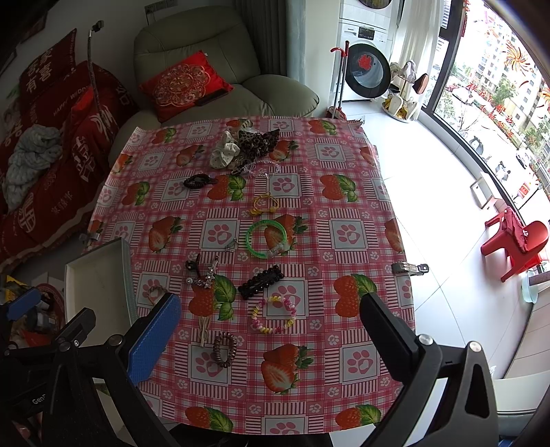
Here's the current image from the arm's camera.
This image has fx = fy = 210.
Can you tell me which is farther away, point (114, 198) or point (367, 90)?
Point (367, 90)
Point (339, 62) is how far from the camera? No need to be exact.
100 centimeters
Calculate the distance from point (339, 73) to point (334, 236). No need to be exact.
125 centimeters
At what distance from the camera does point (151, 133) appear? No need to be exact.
60 centimeters
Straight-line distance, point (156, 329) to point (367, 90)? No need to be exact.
188 centimeters
